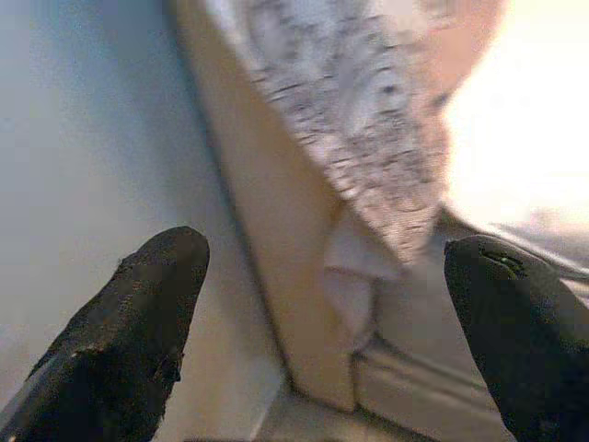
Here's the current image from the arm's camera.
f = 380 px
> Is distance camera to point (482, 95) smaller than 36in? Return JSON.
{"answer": true}
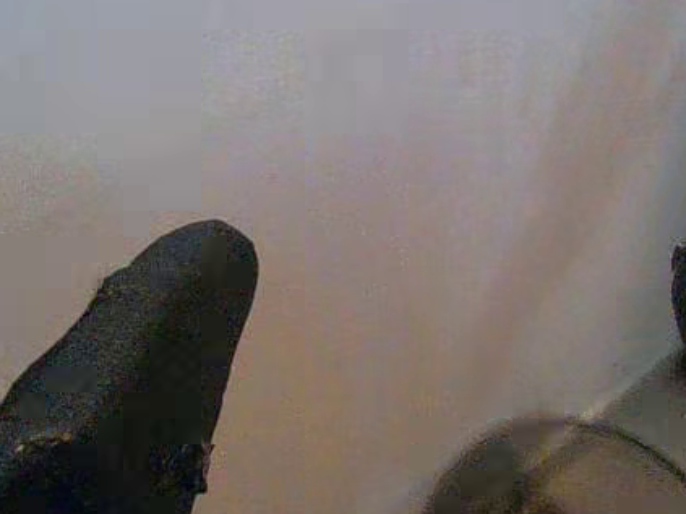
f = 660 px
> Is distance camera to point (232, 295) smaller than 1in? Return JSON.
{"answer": false}
